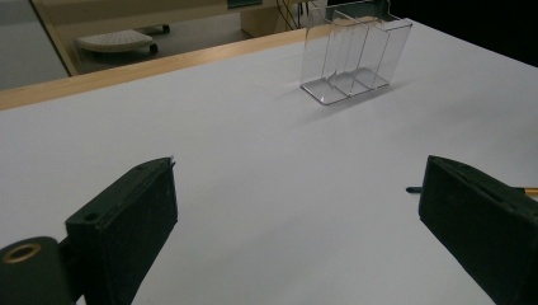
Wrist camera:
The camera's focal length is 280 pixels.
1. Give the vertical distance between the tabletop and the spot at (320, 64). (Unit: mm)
49
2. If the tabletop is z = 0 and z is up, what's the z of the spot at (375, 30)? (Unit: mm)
89
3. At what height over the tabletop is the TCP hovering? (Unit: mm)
117
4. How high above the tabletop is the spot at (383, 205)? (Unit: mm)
0
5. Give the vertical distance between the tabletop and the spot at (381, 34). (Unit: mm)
82
